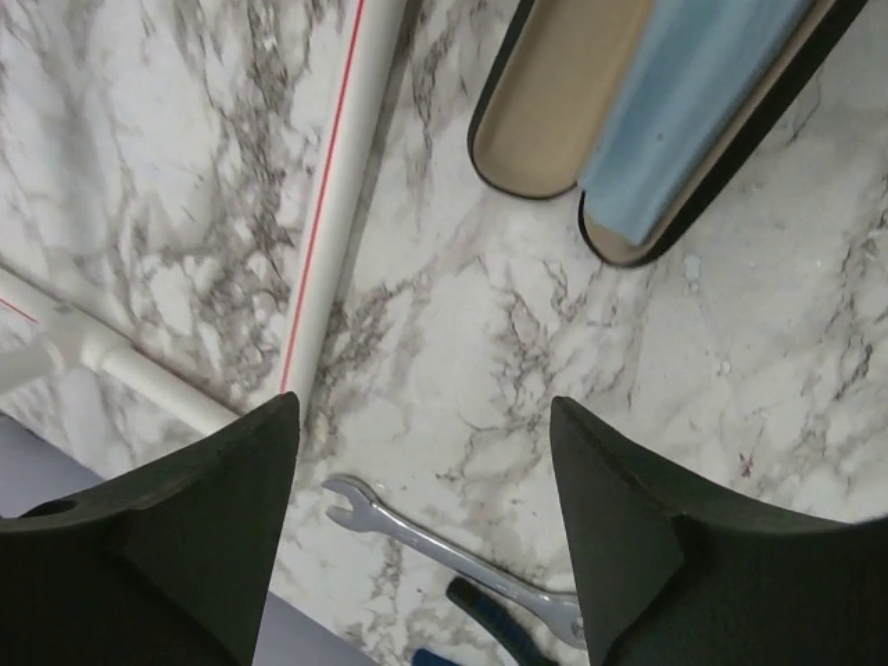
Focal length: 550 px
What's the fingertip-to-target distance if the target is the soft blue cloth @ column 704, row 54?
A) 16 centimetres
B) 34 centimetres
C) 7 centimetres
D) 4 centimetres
A) 16 centimetres
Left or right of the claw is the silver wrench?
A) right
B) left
A) right
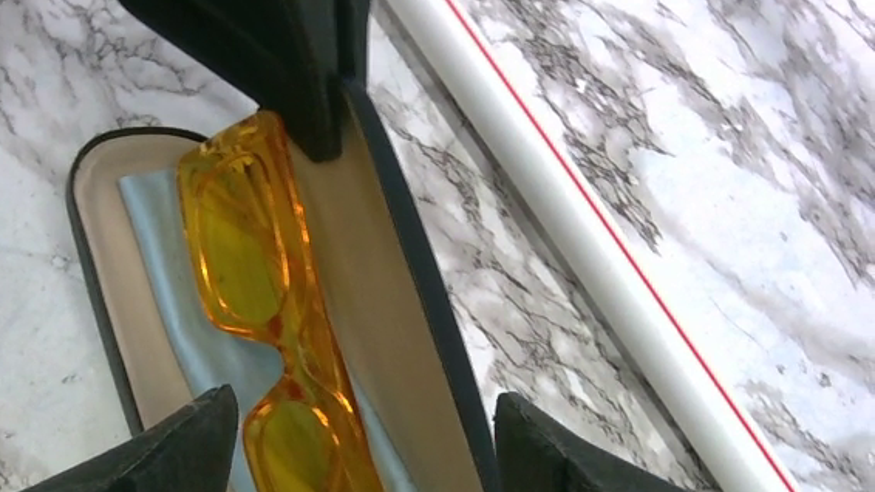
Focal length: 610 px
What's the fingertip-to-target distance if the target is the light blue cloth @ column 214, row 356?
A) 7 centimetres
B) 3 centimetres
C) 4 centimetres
A) 7 centimetres
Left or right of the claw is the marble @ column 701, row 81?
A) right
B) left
A) right
